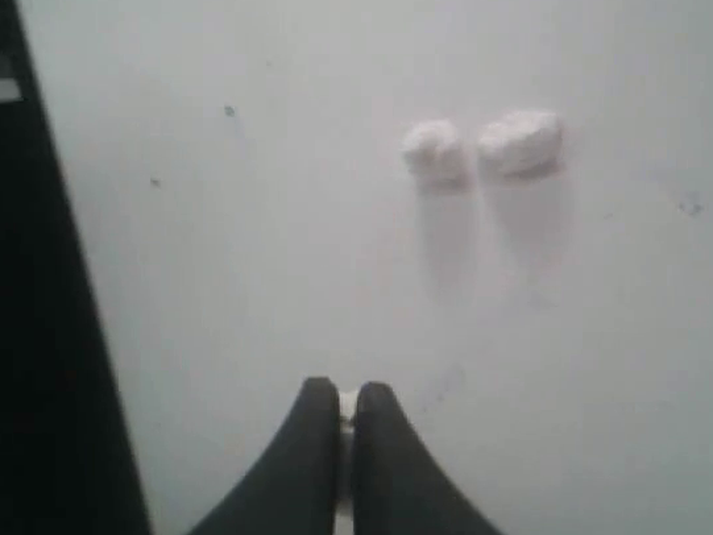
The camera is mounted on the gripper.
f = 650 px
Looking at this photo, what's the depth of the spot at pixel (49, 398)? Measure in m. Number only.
0.276
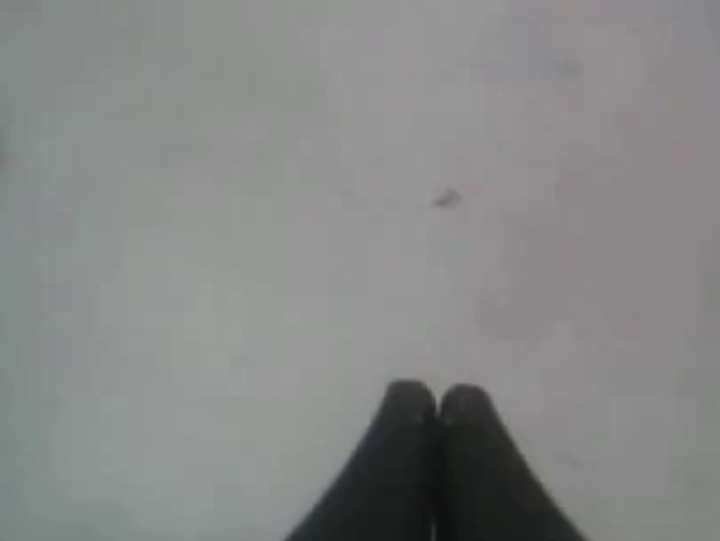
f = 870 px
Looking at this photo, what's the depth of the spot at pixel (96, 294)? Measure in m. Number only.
0.257
